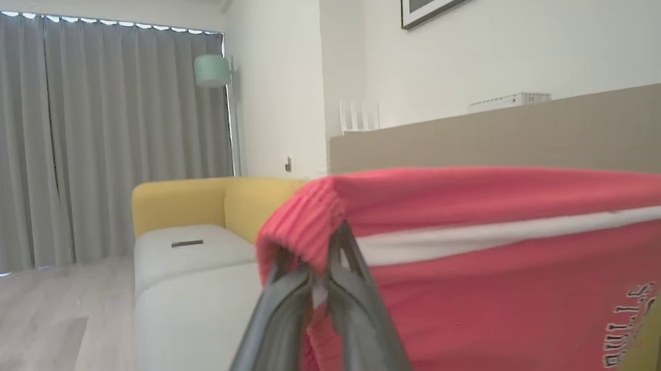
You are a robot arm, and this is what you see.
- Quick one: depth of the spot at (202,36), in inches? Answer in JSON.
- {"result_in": 132.6}
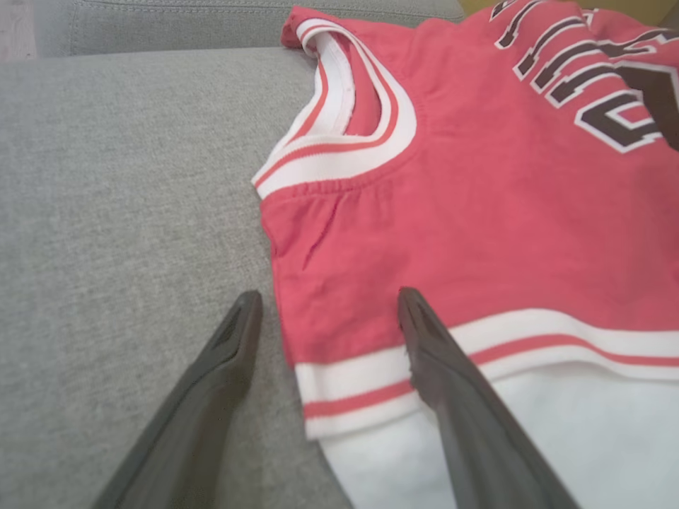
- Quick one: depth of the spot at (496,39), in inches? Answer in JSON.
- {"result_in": 6.7}
